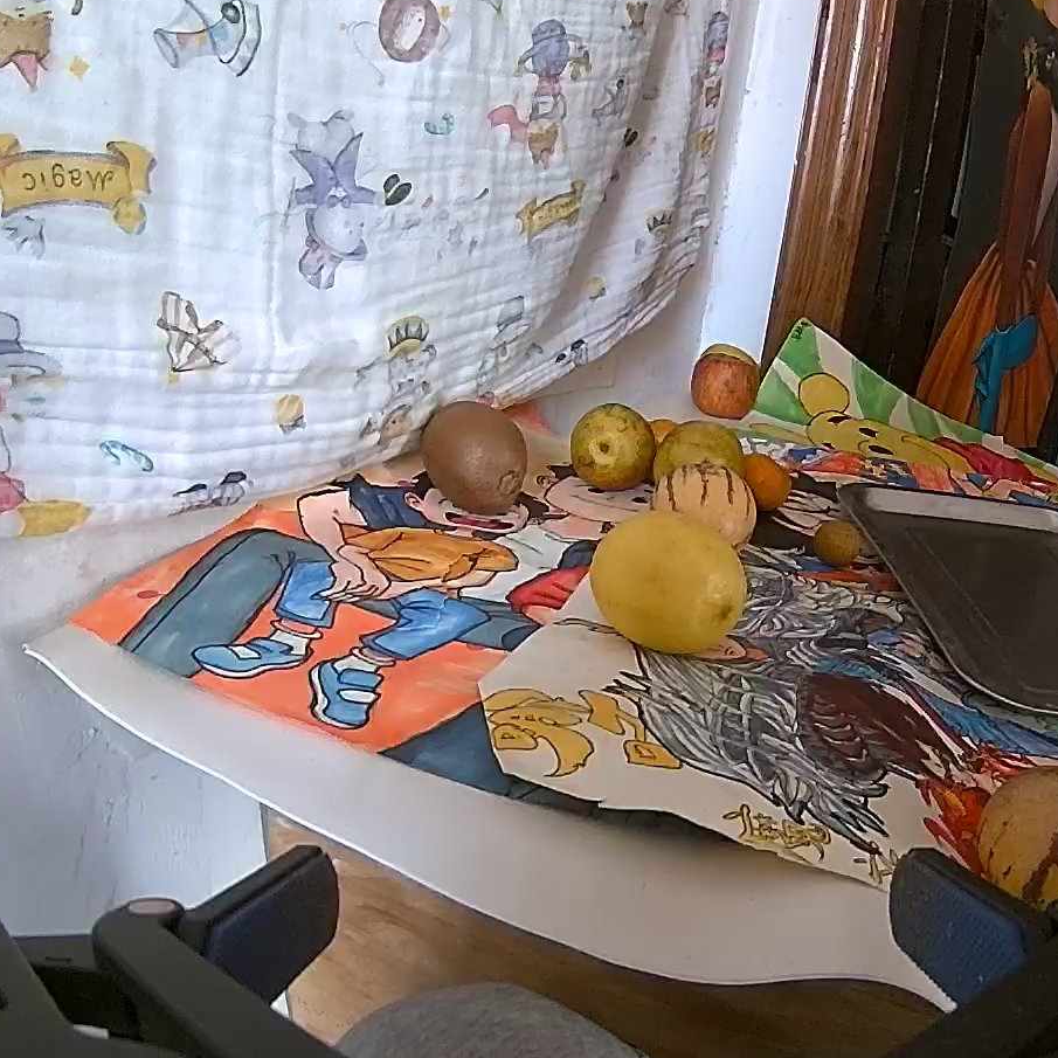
Rotate the picture 90 degrees anticlockwise: which edge, top or bottom, is the dark metal tray at (1025,600) now closer to?
(A) bottom
(B) top
=> B
If I push the white cartoon-print cloth at (96,178) from its right side, will it move away from the centre or toward the centre of the photo?
(A) away from the centre
(B) toward the centre
=> A
